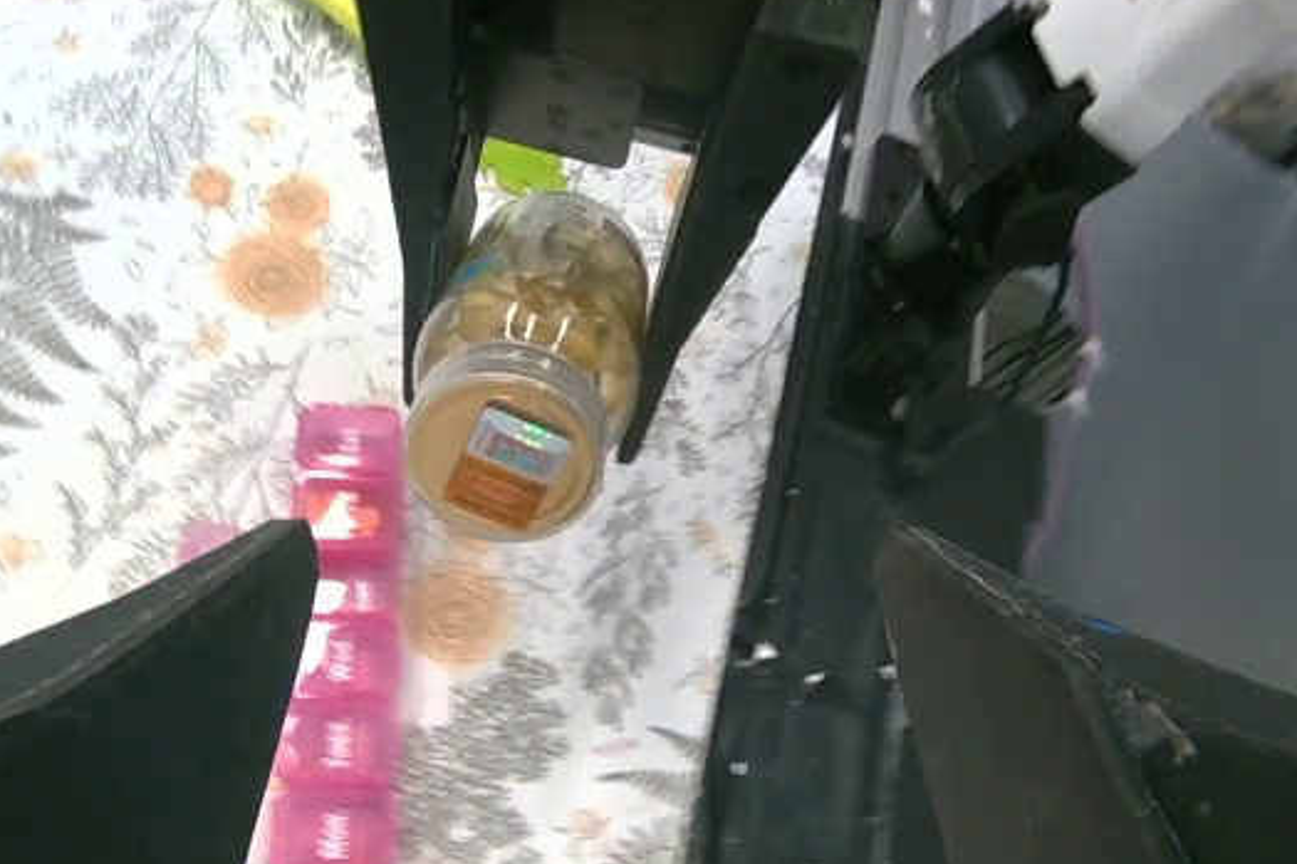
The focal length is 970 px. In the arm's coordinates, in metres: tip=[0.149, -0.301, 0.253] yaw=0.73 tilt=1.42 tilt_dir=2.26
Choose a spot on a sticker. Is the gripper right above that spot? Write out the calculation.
Sticker: pixel (508, 469)
Spot straight below the gripper: (453, 807)
Offset right in the image ≈ -0.011 m, ignoring height (the point only appears right of the landing spot because of the viewpoint)
Offset up in the image ≈ 0.027 m
Image right, in the arm's axes = (cos(yaw), sin(yaw)) = (cos(0.73), sin(0.73)) = (0.745, 0.667)
Image up, in the arm's axes = (-sin(yaw), cos(yaw)) = (-0.667, 0.745)
Move = offset right · image right + offset up · image up = -0.011 · (0.745, 0.667) + 0.027 · (-0.667, 0.745) = (-0.026, 0.013) m
New position = tip + move = (0.149, -0.301) + (-0.026, 0.013) = (0.123, -0.288) m
Length of the move = √((-0.026)² + 0.013²) = 0.029 m
Lined up (within 0.02 m)? 0.029 ≥ 0.02, so no
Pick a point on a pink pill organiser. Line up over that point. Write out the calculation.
Pink pill organiser: pixel (332, 818)
Spot straight below the gripper: (453, 807)
Offset right in the image ≈ -0.040 m
Offset up in the image ≈ -0.009 m
Image right, in the arm's axes = (cos(yaw), sin(yaw)) = (cos(0.73), sin(0.73)) = (0.745, 0.667)
Image up, in the arm's axes = (-sin(yaw), cos(yaw)) = (-0.667, 0.745)
Move = offset right · image right + offset up · image up = -0.040 · (0.745, 0.667) + (-0.009) · (-0.667, 0.745) = (-0.024, -0.033) m
New position = tip + move = (0.149, -0.301) + (-0.024, -0.033) = (0.125, -0.334) m
Length of the move = √((-0.024)² + (-0.033)²) = 0.041 m
Lined up before the move (within 0.02 m)? 0.041 ≥ 0.02, so no
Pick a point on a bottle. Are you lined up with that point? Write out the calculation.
Bottle: pixel (530, 345)
Spot straight below the gripper: (453, 807)
Offset right in the image ≈ -0.008 m, ignoring height (the point only appears right of the landing spot because of the viewpoint)
Offset up in the image ≈ 0.054 m
Image right, in the arm's axes = (cos(yaw), sin(yaw)) = (cos(0.73), sin(0.73)) = (0.745, 0.667)
Image up, in the arm's axes = (-sin(yaw), cos(yaw)) = (-0.667, 0.745)
Move = offset right · image right + offset up · image up = -0.008 · (0.745, 0.667) + 0.054 · (-0.667, 0.745) = (-0.042, 0.035) m
New position = tip + move = (0.149, -0.301) + (-0.042, 0.035) = (0.107, -0.266) m
Length of the move = √((-0.042)² + 0.035²) = 0.055 m
Lined up (within 0.02 m)? 0.055 ≥ 0.02, so no
